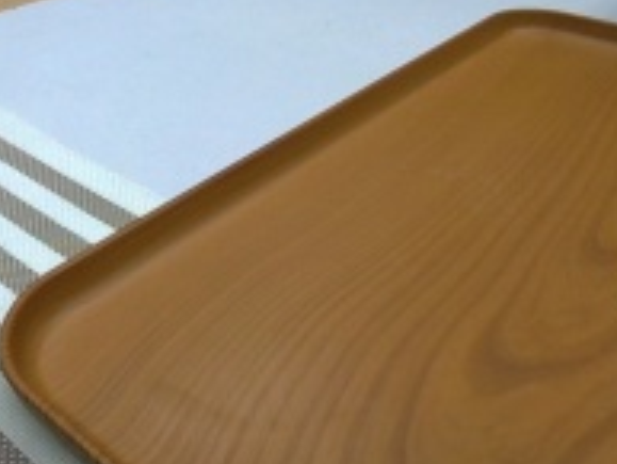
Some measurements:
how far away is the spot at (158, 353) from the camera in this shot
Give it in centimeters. 20.0cm.
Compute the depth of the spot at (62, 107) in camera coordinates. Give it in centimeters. 33.5cm.
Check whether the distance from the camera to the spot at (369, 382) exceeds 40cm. Nope.
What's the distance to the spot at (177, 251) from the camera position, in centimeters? 24.0cm.
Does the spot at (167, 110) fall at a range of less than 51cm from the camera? Yep.
